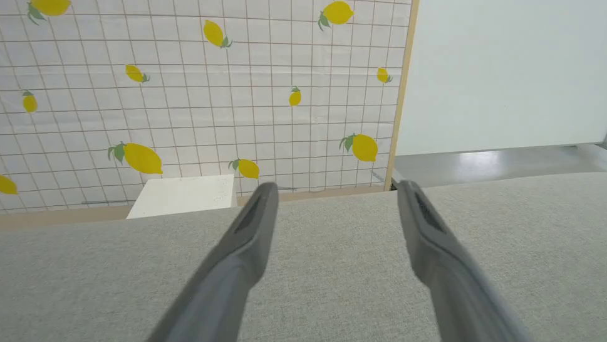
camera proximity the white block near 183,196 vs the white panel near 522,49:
white block
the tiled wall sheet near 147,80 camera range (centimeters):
70.2
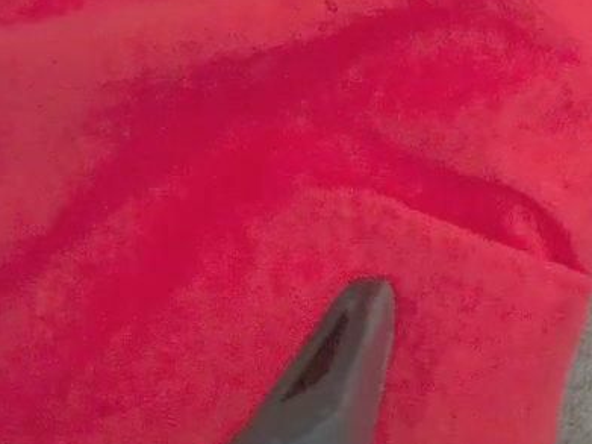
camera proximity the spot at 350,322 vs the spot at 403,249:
spot at 350,322
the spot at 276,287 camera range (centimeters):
12.9
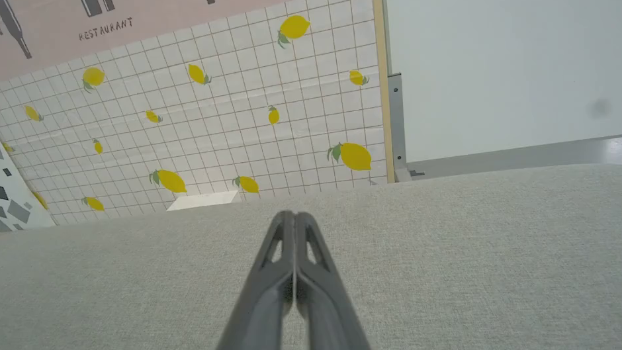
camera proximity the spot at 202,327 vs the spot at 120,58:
spot at 202,327
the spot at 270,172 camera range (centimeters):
96.7
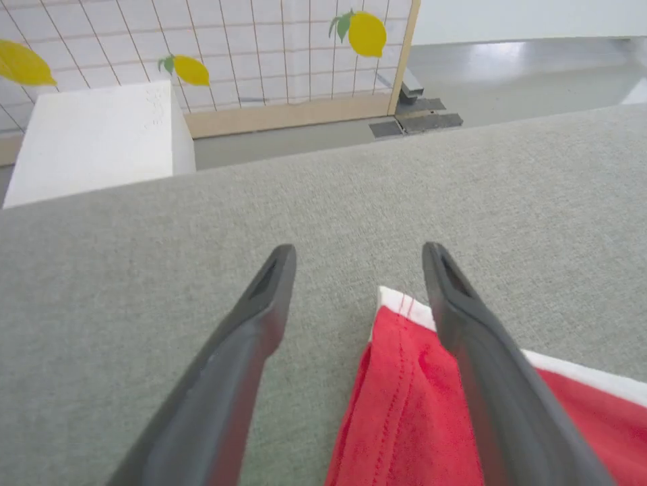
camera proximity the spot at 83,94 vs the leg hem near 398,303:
leg hem near 398,303
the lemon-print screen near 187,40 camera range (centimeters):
54.0
